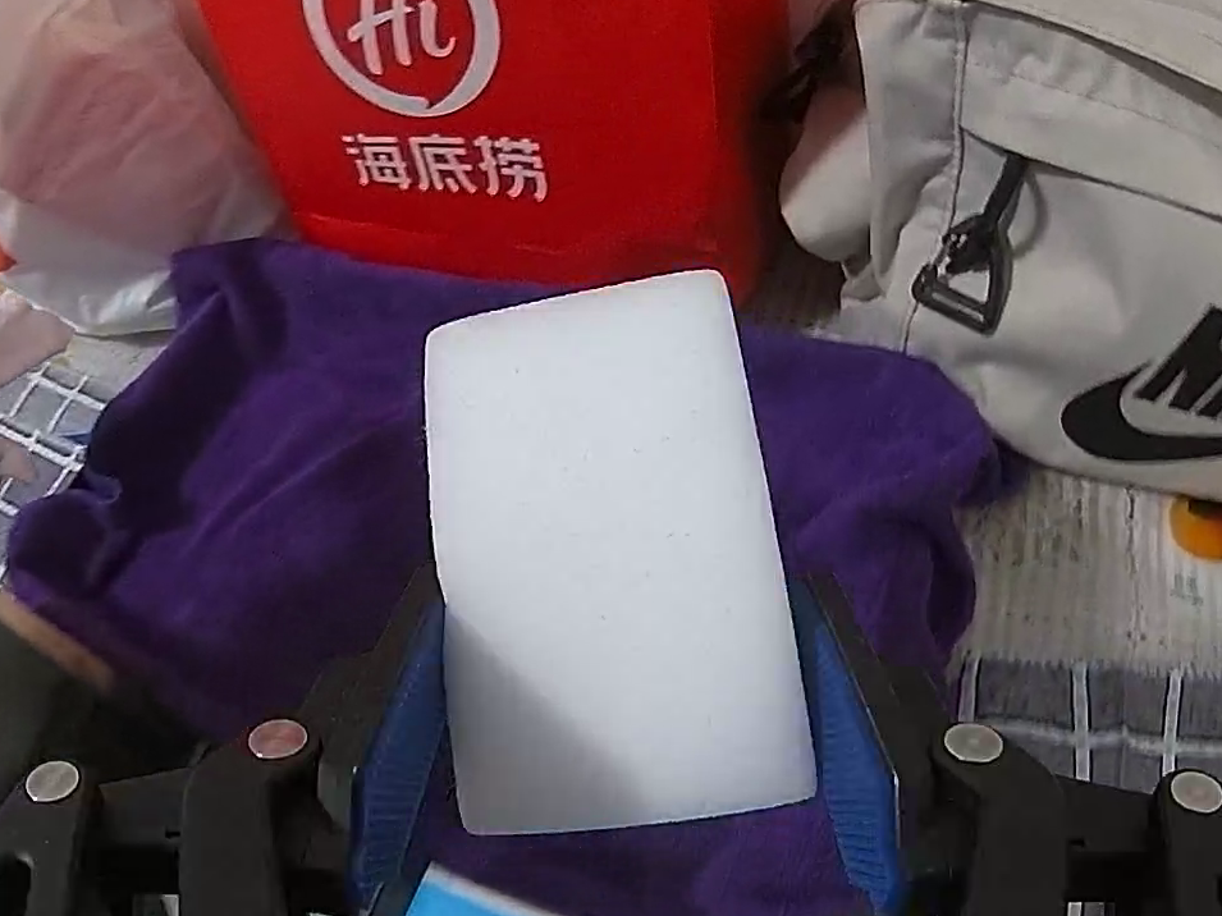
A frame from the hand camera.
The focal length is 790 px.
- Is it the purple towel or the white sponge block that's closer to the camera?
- The white sponge block.
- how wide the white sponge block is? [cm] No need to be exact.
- Approximately 5 cm.
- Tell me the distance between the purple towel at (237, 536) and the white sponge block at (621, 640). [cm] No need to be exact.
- Approximately 25 cm.
